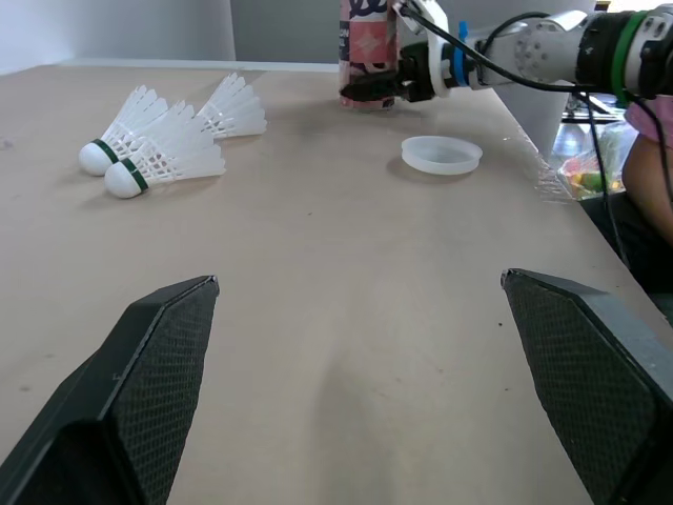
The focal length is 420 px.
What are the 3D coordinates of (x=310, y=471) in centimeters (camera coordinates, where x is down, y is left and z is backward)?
(7.3, 0.9, -13.6)

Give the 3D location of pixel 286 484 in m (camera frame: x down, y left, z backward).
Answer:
(0.075, 0.017, -0.132)

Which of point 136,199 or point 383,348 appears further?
point 136,199

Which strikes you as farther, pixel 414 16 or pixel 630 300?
pixel 414 16

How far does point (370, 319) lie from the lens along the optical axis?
0.648 ft

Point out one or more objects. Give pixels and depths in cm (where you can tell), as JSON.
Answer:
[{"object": "person", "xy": [648, 179]}, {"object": "lid", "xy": [442, 155], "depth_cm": 37.2}]

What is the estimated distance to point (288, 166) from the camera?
35.5cm

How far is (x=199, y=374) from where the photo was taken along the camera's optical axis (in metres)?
0.088

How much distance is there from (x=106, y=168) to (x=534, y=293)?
33.4 cm

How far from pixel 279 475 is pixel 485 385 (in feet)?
0.285

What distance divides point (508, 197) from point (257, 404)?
0.245 metres

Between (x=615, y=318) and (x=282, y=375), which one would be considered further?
(x=282, y=375)

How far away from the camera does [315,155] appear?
1.234 ft

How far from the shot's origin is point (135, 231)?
0.863 ft

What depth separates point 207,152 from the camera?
1.064 feet

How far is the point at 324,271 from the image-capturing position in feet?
0.750

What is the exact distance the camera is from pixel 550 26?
361 mm

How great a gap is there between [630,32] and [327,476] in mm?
383
